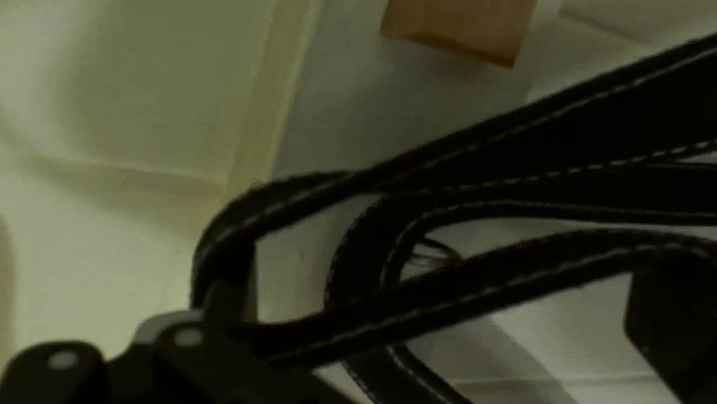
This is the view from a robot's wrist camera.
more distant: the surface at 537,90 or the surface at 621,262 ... The surface at 537,90
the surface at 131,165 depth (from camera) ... 8.1 inches
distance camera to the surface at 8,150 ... 7.3 inches
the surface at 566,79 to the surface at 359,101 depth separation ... 3.1 inches
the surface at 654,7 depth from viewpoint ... 11.8 inches
